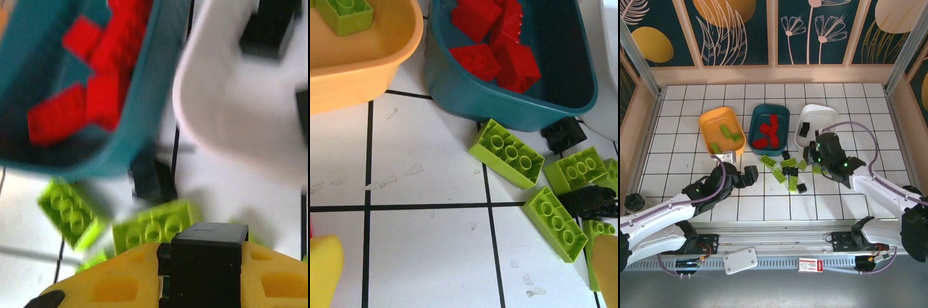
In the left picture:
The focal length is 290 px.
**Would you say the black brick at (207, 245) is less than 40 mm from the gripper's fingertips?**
Yes.

